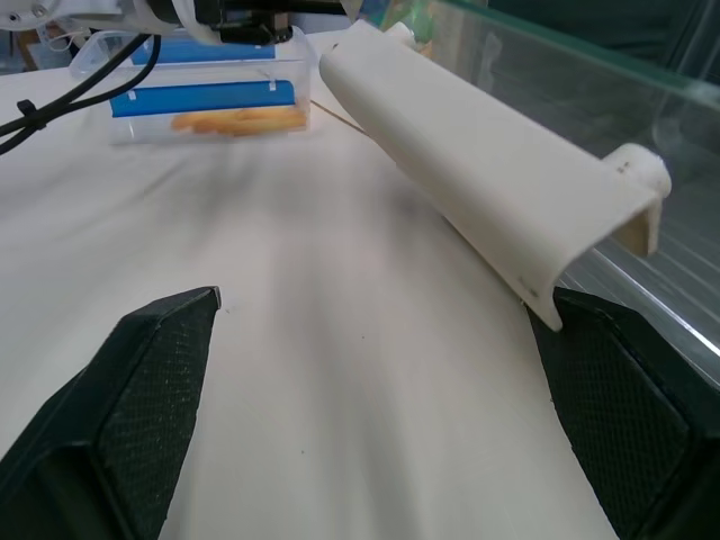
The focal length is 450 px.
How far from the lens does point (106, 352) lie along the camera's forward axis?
0.066 metres

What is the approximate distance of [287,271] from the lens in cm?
26.8

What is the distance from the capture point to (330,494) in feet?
0.551

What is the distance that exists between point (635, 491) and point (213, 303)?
8.2cm

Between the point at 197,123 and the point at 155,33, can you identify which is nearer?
the point at 155,33

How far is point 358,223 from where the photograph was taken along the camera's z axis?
0.306 m

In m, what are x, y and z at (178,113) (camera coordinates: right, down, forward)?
(-0.141, -0.125, 0.357)

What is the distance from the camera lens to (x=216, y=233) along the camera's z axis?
298mm

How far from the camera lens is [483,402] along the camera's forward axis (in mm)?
198

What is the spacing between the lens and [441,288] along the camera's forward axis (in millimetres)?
255

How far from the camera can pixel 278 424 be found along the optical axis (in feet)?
0.623

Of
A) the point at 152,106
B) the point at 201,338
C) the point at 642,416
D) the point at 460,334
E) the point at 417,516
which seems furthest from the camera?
the point at 152,106

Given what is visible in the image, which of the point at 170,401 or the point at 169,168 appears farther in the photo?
the point at 169,168

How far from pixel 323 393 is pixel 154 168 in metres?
0.267

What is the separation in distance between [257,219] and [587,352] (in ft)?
0.862

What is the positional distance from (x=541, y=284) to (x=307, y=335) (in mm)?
162

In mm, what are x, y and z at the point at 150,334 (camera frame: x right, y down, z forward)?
(-32, 10, 69)

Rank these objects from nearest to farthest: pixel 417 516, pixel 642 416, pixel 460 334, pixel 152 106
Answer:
1. pixel 642 416
2. pixel 417 516
3. pixel 460 334
4. pixel 152 106

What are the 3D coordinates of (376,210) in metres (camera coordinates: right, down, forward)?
(0.016, -0.041, 0.317)

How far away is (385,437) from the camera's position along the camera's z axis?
7.30 inches

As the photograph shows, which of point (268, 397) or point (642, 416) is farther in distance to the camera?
point (268, 397)

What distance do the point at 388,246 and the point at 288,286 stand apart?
7.0cm

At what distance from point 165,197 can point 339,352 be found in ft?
0.654
